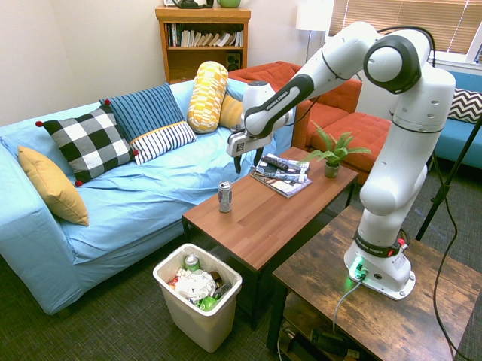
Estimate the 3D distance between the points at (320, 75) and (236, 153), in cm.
41.0
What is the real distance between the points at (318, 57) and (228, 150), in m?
0.43
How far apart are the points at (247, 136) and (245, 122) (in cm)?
15.0
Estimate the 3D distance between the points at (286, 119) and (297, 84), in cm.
18.3
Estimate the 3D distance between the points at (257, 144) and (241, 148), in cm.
7.6
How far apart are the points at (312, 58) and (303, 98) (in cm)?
10.2
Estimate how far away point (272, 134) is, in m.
1.13
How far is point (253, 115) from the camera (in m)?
0.88
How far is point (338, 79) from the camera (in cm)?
76.4
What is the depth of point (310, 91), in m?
0.78
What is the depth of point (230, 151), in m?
1.05
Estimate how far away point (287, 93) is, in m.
0.80
